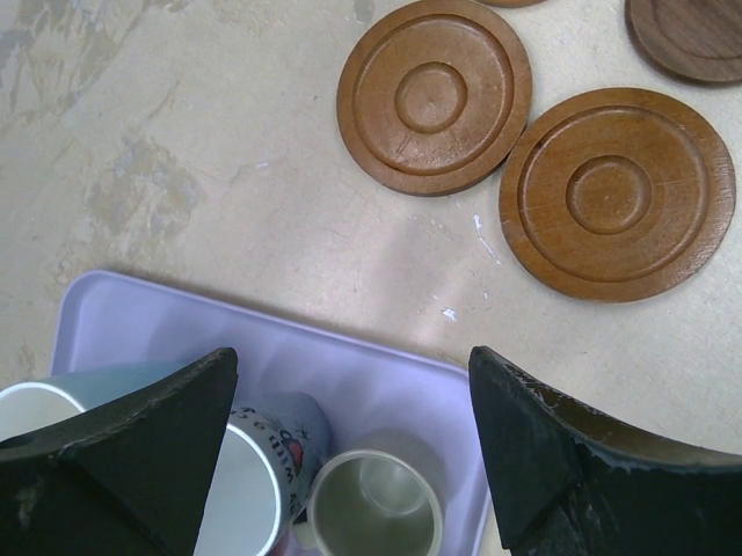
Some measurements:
In an unaltered print of this photo, which half, left or right, should you tell a friend to check for the grooved wooden coaster at x=617, y=190?
Options: right | left
right
Assuming x increases rightward, does the lavender tray at x=117, y=319 have a smaller x-coordinate than the image's centre pixel?
Options: no | yes
yes
